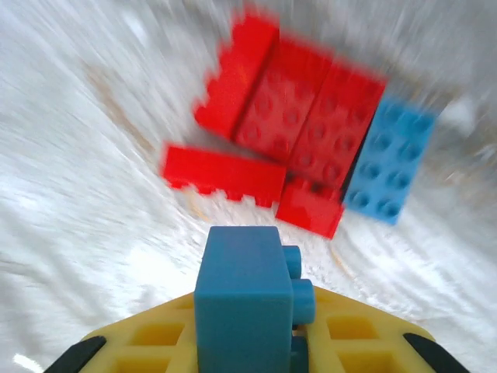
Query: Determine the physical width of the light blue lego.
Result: Around 31 mm, I'd say.
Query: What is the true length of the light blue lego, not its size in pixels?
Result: It's 62 mm long.
